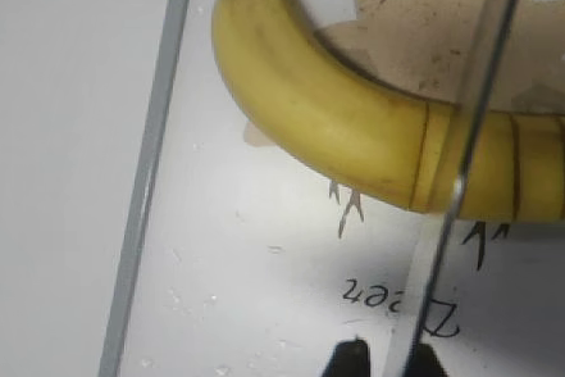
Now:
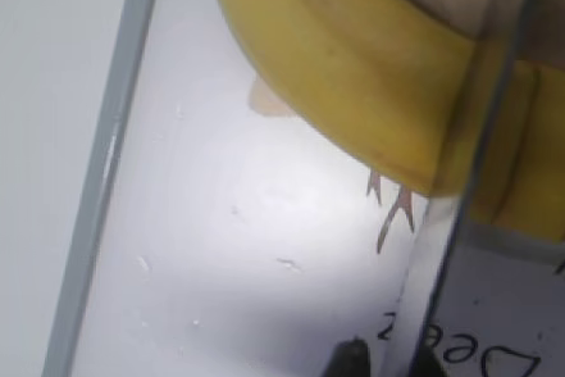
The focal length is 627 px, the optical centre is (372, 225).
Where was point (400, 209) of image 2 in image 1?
[353, 206]
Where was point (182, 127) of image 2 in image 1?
[198, 158]
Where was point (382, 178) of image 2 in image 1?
[339, 186]
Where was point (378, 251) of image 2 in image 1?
[339, 236]
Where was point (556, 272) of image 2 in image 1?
[463, 243]
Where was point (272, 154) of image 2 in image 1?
[261, 173]
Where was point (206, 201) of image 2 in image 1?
[217, 209]
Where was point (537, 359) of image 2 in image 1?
[454, 305]
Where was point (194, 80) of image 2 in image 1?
[204, 124]
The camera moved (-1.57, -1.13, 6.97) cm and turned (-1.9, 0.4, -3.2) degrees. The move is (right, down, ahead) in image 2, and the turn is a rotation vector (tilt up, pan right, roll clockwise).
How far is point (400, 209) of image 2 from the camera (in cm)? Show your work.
Same point in image 1: (353, 206)
Lens distortion: small
Corrected for the turn = (353, 206) rotated by (1.9, -0.4, 3.2) degrees = (350, 184)
Parallax in x = 350 - 400 = -50 px
Pixels from centre = 350 - 372 = -22 px
Depth = (focal length * move right - pixels from centre * move ahead) / parallax = (627 * (-1.57) - (-22) * 6.97) / (-50) = (-984.39 - (-153.34)) / (-50) = -831.05 / (-50) = 16.6 cm
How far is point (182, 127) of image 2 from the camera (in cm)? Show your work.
Same point in image 1: (198, 158)
Lens distortion: small
Corrected for the turn = (198, 158) rotated by (1.9, -0.4, 3.2) degrees = (197, 127)
Parallax in x = 197 - 182 = 15 px
Pixels from centre = 197 - 372 = -175 px
Depth = (focal length * move right - pixels from centre * move ahead) / parallax = (627 * (-1.57) - (-175) * 6.97) / 15 = (-984.39 - (-1219.75)) / 15 = 235.36 / 15 = 15.7 cm
